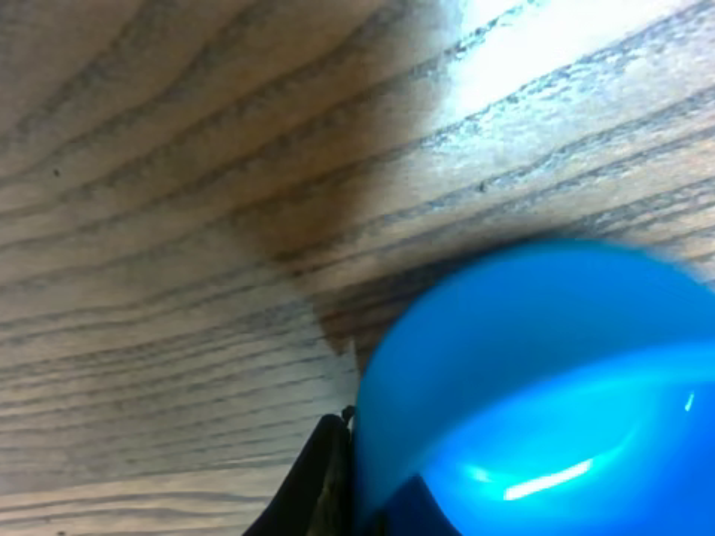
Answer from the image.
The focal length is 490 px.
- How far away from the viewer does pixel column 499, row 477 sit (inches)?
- I'd estimate 4.8 inches.
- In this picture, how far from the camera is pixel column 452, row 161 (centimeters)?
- Roughly 8.9 centimeters from the viewpoint.
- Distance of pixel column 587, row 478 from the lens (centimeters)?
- It's roughly 12.1 centimeters from the lens.
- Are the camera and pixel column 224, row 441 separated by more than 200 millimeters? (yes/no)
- No
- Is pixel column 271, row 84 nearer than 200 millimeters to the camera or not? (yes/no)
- Yes
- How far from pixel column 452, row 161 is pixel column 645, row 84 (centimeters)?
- I get 3.5 centimeters.
